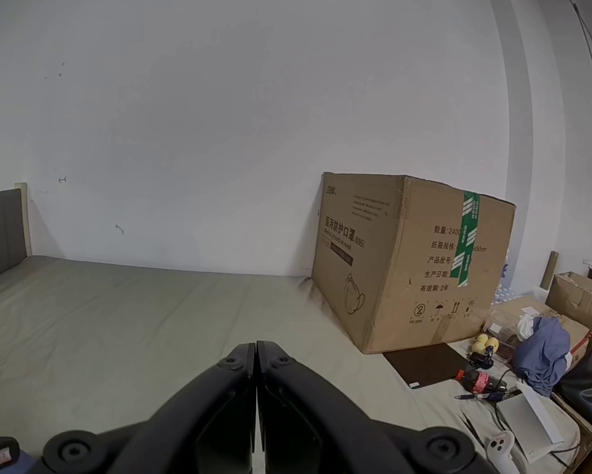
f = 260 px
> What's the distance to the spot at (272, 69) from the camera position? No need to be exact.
~100 cm
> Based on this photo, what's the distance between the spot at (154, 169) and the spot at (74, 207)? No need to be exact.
~46 cm
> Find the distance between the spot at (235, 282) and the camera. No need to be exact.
~105 cm
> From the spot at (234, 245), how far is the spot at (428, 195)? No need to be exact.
~83 cm
